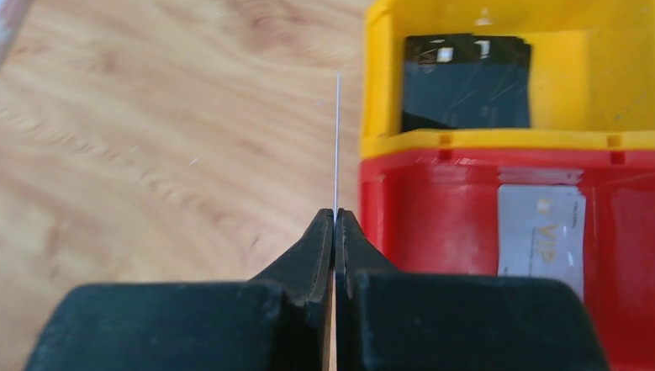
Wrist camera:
From the viewpoint of this photo, the spot at (404, 263) is 0.275 meters away.
By my estimate, the spot at (528, 66) is 0.272 meters from the camera.
Between the spot at (483, 169) and the spot at (10, 194), the one more in the foreground is the spot at (483, 169).
The camera is separated from the spot at (486, 102) by 0.271 meters.
